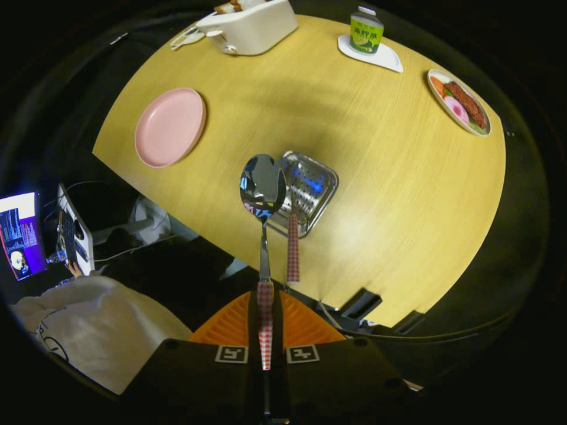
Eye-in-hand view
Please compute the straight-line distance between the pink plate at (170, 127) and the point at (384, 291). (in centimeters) 59.0 centimeters
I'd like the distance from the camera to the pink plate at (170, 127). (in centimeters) 33.1 centimeters
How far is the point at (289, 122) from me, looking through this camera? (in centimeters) 30.1 centimeters
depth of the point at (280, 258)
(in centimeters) 34.0 centimeters
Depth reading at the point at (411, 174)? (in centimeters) 28.1 centimeters
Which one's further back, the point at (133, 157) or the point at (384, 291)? the point at (133, 157)
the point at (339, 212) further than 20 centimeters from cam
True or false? true
